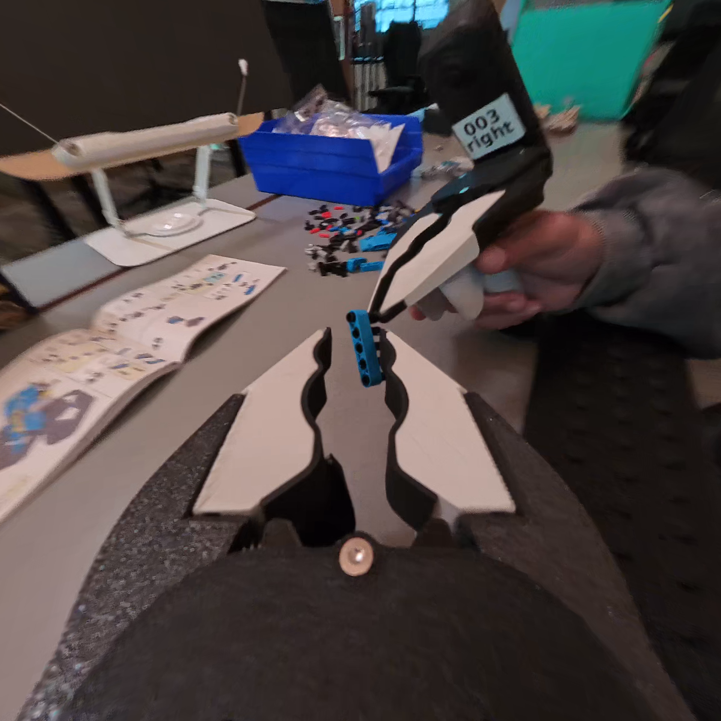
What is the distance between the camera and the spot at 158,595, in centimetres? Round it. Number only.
5
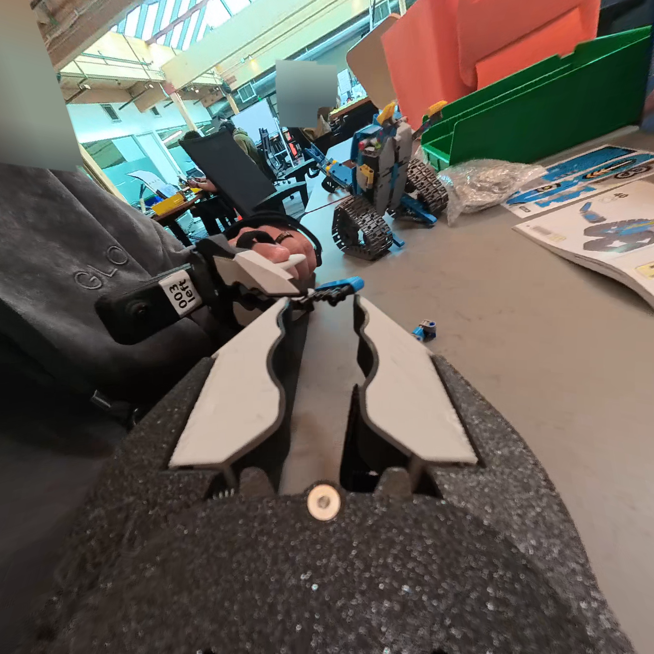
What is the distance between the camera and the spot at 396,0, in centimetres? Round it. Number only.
471
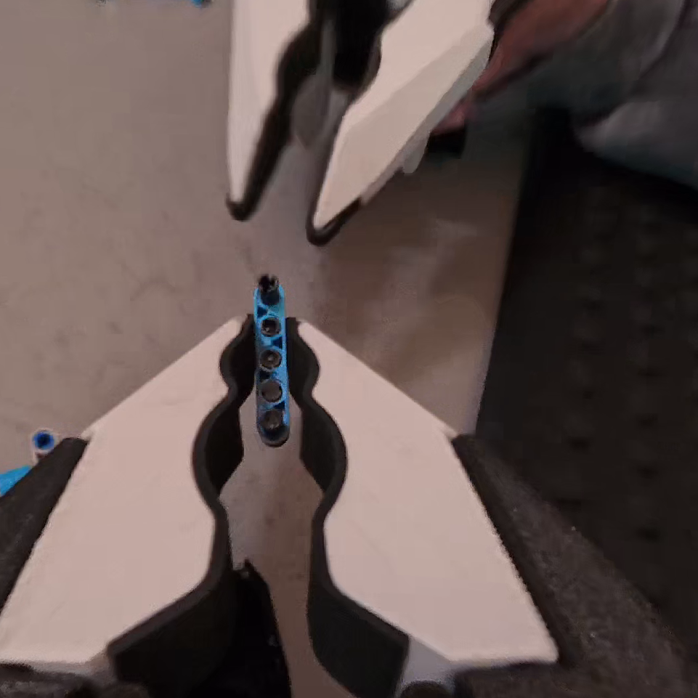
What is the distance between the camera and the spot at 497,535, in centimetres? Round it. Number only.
8
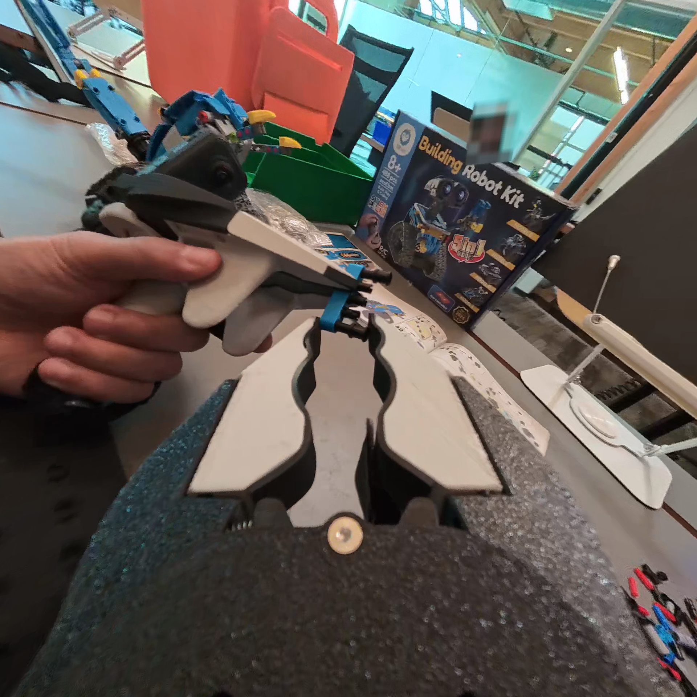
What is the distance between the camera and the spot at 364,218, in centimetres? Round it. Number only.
61
